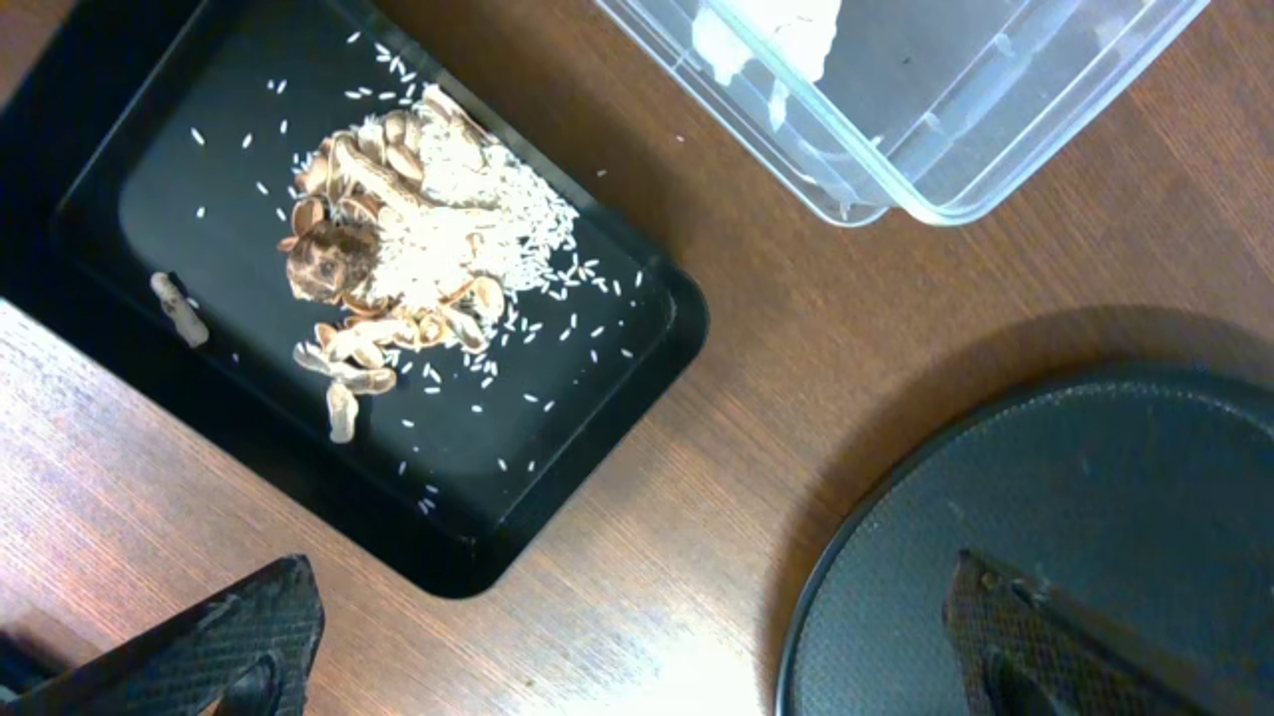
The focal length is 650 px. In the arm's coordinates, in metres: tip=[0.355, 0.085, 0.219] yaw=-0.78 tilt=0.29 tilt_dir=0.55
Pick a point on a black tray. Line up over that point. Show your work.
Black tray: pixel (140, 78)
Where the gripper would land: (605, 347)
Gap right in the image ≈ -0.204 m
Gap up in the image ≈ 0.122 m
Image right, in the arm's axes = (cos(yaw), sin(yaw)) = (cos(-0.78), sin(-0.78)) = (0.711, -0.703)
Image up, in the arm's axes = (-sin(yaw), cos(yaw)) = (0.703, 0.711)
Move = gap right × image right + gap up × image up = -0.204 × (0.711, -0.703) + 0.122 × (0.703, 0.711) = (-0.059, 0.230) m
New position = tip + move = (0.355, 0.085) + (-0.059, 0.230) = (0.296, 0.315) m
Distance to move = √((-0.059)² + 0.230²) = 0.237 m
Already lined up (within 0.02 m)? 0.237 ≥ 0.02, so no
